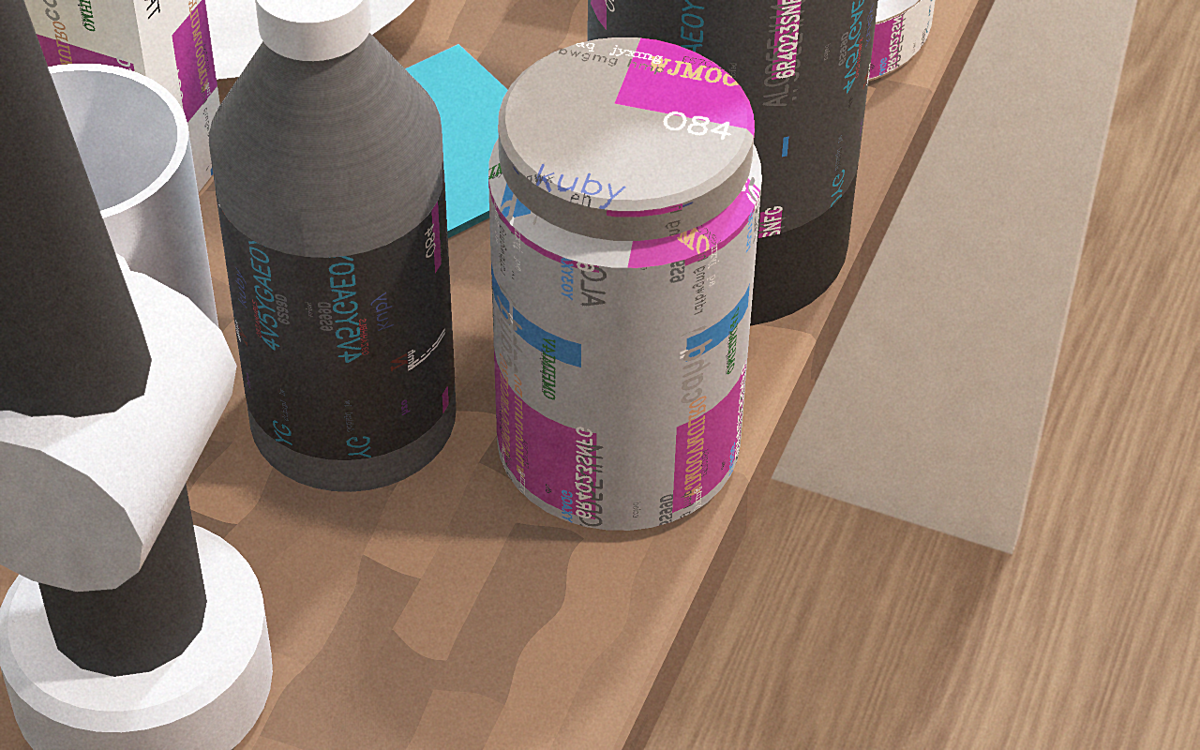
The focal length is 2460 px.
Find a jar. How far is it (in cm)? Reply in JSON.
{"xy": [622, 279], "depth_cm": 65.1}
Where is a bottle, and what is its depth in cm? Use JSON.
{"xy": [336, 249], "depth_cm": 67.0}
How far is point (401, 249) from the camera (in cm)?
68.1
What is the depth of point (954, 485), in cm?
175.2
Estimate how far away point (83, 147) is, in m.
0.75
